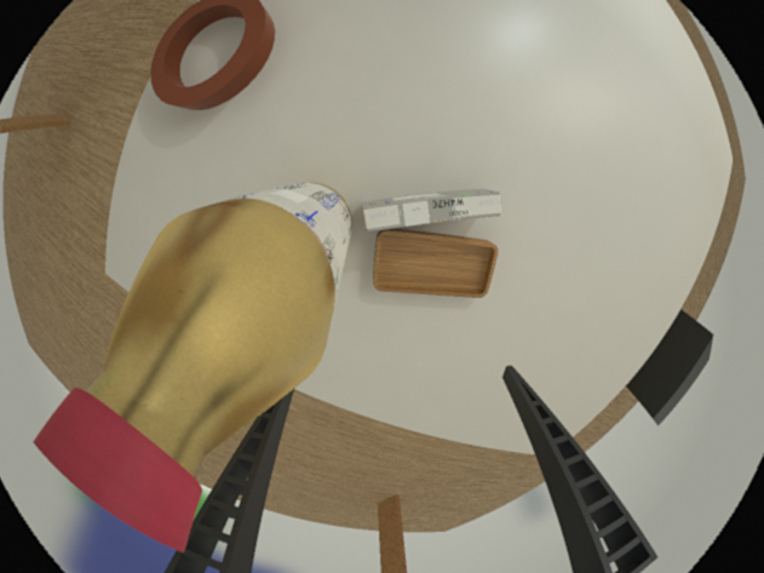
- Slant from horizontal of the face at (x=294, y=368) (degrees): 64
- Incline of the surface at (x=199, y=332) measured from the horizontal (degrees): 64
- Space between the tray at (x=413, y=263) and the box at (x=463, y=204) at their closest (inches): 0.2
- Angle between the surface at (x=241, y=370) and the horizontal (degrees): 64
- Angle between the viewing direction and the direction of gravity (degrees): 25
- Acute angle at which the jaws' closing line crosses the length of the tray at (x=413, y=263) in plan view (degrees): 7
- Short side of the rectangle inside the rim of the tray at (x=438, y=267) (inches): 1.7
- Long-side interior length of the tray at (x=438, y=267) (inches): 3.6
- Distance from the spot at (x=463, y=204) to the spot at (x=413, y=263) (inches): 2.5
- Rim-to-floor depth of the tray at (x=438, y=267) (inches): 0.3
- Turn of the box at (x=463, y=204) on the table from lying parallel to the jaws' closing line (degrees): 7
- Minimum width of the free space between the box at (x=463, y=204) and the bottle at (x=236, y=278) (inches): 0.4
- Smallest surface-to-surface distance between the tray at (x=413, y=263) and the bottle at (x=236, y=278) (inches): 0.8
